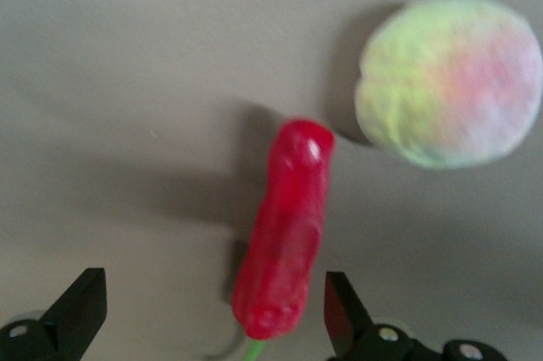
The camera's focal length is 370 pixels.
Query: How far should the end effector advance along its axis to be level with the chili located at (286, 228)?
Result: 1.8 cm
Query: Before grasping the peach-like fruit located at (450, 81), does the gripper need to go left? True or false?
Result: false
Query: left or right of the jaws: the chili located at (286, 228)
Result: right
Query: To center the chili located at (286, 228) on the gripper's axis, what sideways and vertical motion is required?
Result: right 3.3 cm; up 2.4 cm
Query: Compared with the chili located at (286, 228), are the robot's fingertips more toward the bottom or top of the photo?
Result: bottom
